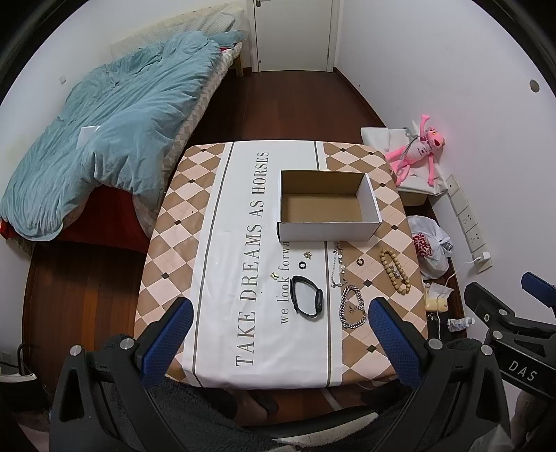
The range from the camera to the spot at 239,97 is 154.6 cm.
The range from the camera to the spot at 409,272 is 36.7 cm.
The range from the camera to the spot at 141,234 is 56.3 cm.
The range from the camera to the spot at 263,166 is 50.1 cm.
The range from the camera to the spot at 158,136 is 46.5 cm.
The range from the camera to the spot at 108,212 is 50.1 cm.
